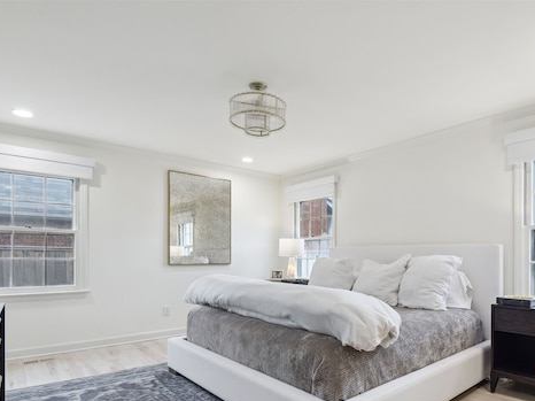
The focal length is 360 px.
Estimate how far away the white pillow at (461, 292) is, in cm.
331.1
